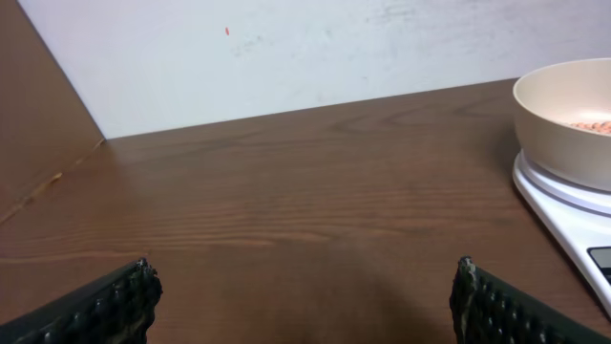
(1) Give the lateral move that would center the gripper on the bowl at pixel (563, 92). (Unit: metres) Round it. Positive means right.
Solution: 0.27
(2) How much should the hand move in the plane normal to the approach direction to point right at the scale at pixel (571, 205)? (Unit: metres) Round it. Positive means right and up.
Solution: 0.23, -0.07
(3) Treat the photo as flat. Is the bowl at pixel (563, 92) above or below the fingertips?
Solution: above
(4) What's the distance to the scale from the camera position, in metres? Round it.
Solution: 0.26
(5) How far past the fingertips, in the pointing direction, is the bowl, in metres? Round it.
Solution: 0.26
